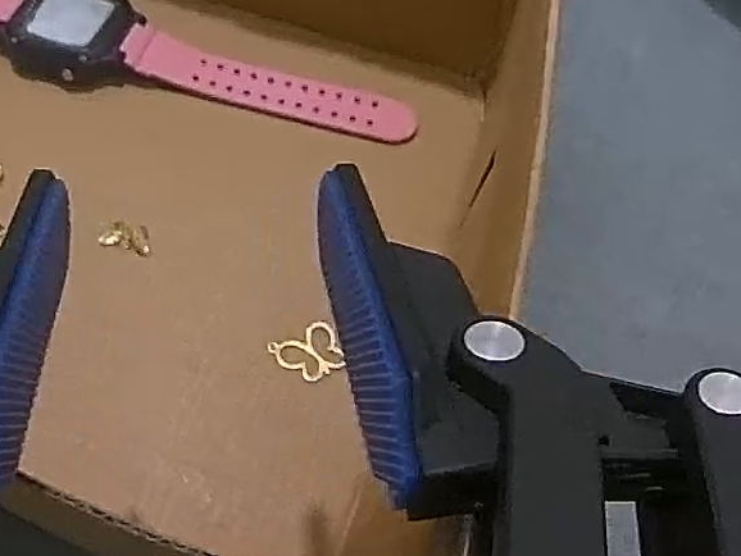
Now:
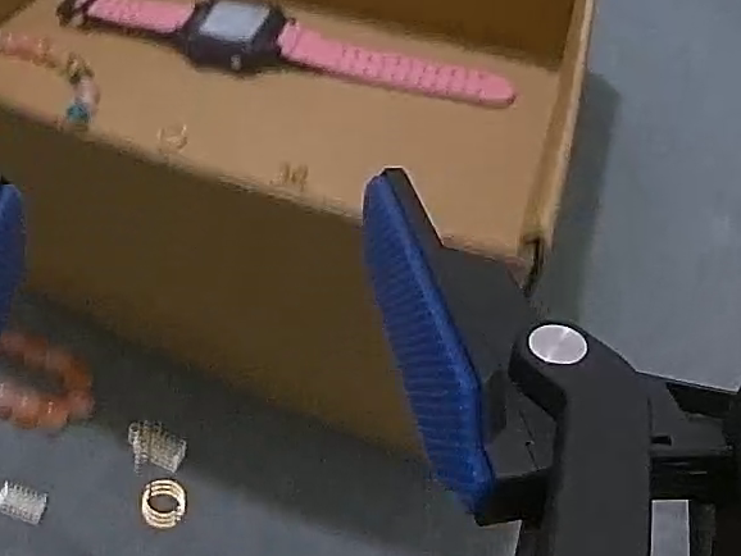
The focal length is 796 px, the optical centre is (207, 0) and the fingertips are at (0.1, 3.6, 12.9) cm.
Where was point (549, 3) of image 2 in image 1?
[471, 12]
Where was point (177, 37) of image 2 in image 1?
[0, 36]
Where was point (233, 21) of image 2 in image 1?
[69, 18]
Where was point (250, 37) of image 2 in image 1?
[87, 42]
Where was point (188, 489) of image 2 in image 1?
out of view
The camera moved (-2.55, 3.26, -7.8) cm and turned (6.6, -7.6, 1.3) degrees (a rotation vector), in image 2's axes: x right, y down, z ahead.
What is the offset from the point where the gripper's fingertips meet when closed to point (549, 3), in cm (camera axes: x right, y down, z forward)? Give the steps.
In image 1: (471, 12)
Lens distortion: large, but it has little effect on this depth
Without the rotation = (471, 12) rotated by (-6.6, 7.6, -1.3) degrees = (599, 100)
Parallax in y = 100 - 3 = 97 px
Pixels from centre = 100 - 0 = 100 px
Depth = (focal length · move down - pixels from centre · move ahead) / parallax = (796 · 3.26 - 100 · (-7.8)) / 97 = (2594.96 - (-780)) / 97 = 3374.96 / 97 = 34.8 cm
Right of the camera ≈ 15.9 cm
Down from the camera ≈ 0.1 cm
From the fingertips = (right, down, depth) - fingertips = (15.9, 0.1, 34.8) - (0.1, 3.6, 12.9) = (15.8, -3.5, 21.9) cm
Between the fingers? no
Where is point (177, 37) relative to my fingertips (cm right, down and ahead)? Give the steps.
In image 1: (0, 36)
Lens distortion: small
Without the rotation = (0, 36) rotated by (-6.6, 7.6, -1.3) degrees = (110, 130)
Parallax in y = 130 - 37 = 93 px
Pixels from centre = 130 - 0 = 130 px
Depth = (focal length · move down - pixels from centre · move ahead) / parallax = (796 · 3.26 - 130 · (-7.8)) / 93 = (2594.96 - (-1014)) / 93 = 3608.96 / 93 = 38.8 cm
Right of the camera = (x - centre x) · depth / focal length = (177 - 207) · 38.8 / 796 = -1.5 cm
Down from the camera = (y - centre y) · depth / focal length = (37 - 0) · 38.8 / 796 = 1.8 cm
From the fingertips = (right, down, depth) - fingertips = (-1.5, 1.8, 38.8) - (0.1, 3.6, 12.9) = (-1.6, -1.8, 25.9) cm
Between the fingers? no
